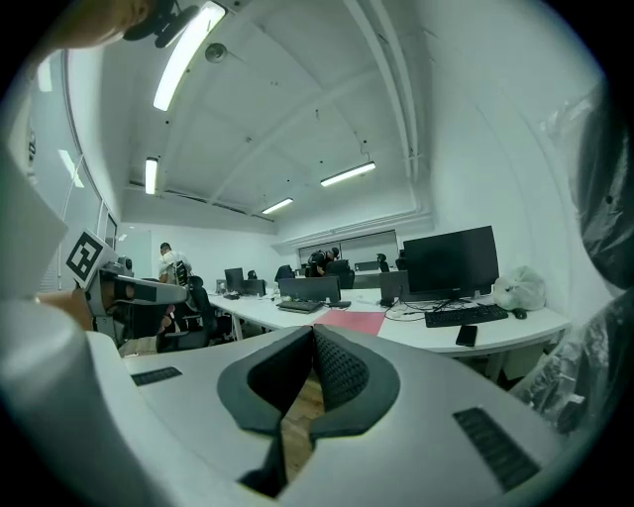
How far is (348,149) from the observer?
2.76 m

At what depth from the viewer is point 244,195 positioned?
4173 mm

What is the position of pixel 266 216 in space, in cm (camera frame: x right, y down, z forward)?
(-193.5, -134.2, 569.9)

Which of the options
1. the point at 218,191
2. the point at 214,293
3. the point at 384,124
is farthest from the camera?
the point at 218,191

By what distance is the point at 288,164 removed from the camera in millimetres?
3159

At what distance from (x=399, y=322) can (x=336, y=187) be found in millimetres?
4161

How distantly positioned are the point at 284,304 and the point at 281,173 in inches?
128.54

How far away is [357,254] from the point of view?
4.46 metres

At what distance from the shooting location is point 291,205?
5.18 m

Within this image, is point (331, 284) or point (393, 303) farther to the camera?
point (331, 284)

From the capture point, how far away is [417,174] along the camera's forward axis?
277.9 centimetres

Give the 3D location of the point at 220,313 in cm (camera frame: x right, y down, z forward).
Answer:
(-163.5, 108.8, 220.4)

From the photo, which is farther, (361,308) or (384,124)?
(384,124)

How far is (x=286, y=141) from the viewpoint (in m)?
2.46

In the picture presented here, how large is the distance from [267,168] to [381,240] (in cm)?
351.7

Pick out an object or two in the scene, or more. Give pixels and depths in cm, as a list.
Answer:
- mat [352,322]: 87.1 cm

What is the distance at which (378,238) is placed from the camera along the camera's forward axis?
4.08m

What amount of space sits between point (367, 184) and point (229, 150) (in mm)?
3442
